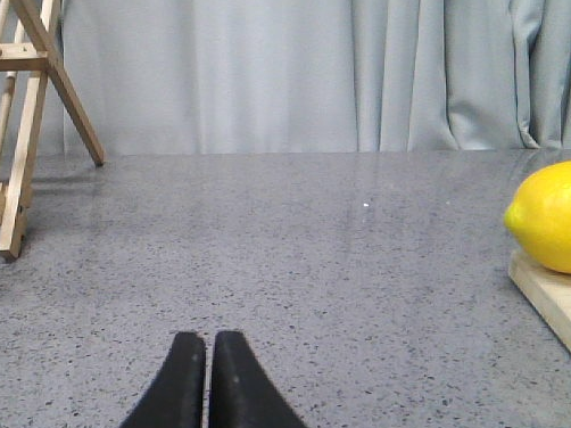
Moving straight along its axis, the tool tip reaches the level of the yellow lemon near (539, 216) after 17.9 centimeters.
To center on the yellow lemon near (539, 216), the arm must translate right.
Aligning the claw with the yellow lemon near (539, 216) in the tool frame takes 17.7 centimeters to the right and 3.6 centimeters down.
